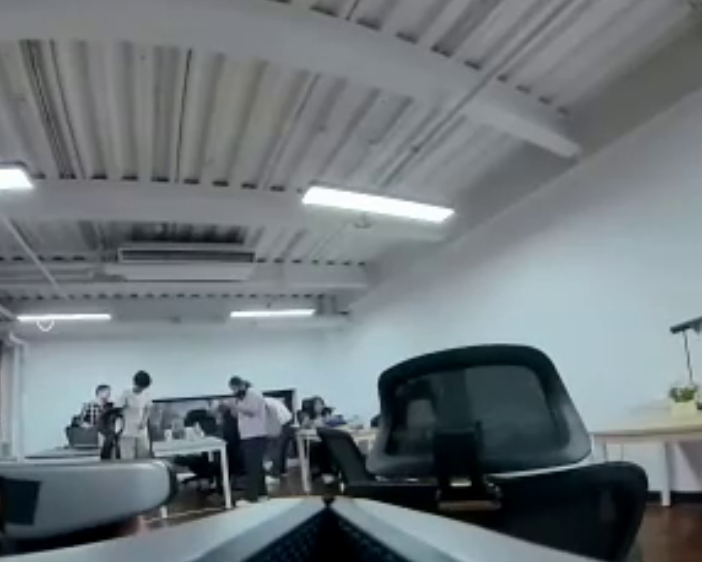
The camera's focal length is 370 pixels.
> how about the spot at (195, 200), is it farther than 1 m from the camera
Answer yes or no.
yes
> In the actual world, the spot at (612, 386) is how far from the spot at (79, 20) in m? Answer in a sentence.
The real-world distance between the spot at (612, 386) and the spot at (79, 20) is approximately 3.73 m.
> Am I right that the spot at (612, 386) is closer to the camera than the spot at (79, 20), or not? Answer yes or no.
no
